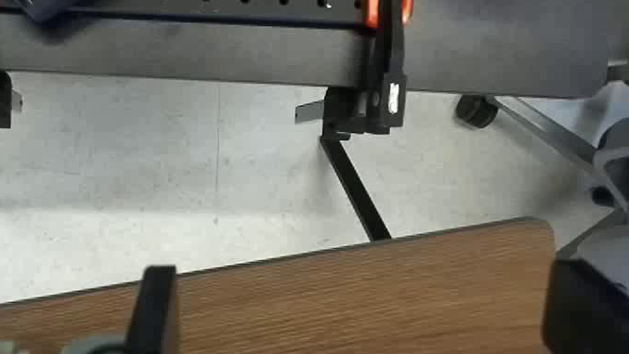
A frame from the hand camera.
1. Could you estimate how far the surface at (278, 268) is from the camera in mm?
545 mm.
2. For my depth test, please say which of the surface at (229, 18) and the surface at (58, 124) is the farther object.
The surface at (58, 124).
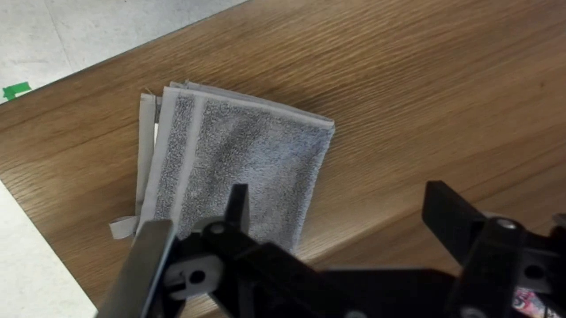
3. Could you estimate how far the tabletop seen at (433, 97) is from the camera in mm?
351 mm.
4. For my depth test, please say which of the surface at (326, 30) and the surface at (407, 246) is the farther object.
The surface at (407, 246).
